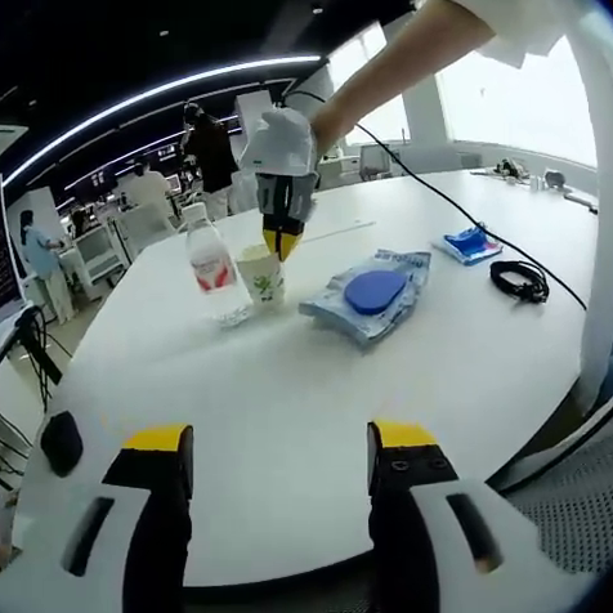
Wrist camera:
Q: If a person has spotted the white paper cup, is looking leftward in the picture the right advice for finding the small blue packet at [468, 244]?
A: no
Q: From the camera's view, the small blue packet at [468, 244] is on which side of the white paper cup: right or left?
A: right
